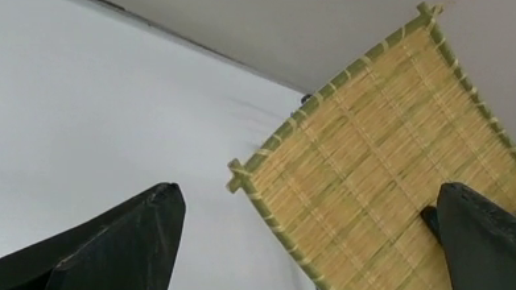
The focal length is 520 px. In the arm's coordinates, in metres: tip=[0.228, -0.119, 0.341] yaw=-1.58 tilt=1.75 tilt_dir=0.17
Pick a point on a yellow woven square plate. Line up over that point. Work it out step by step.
Yellow woven square plate: at (341, 181)
Spot straight below the gripper: below the picture
Gap right in the picture: about 0.124 m
Gap up in the picture: about 0.186 m
Picture right, in the arm's axes = (cos(yaw), sin(yaw)) = (cos(-1.58), sin(-1.58)) = (-0.009, -1.000)
Picture up, in the arm's axes = (-sin(yaw), cos(yaw)) = (1.000, -0.009)
Move = gap right * picture right + gap up * picture up = 0.124 * (-0.009, -1.000) + 0.186 * (1.000, -0.009) = (0.185, -0.126) m
Goal = tip + move = (0.228, -0.119) + (0.185, -0.126) = (0.413, -0.245) m
Length of the move = sqrt(0.185^2 + (-0.126)^2) = 0.224 m
Lined up before moving (within 0.02 m)? 0.224 >= 0.02, so no
